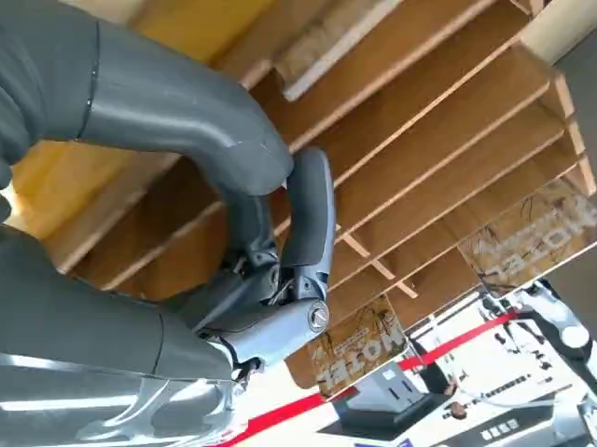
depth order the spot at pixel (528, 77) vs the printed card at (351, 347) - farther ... printed card at (351, 347)
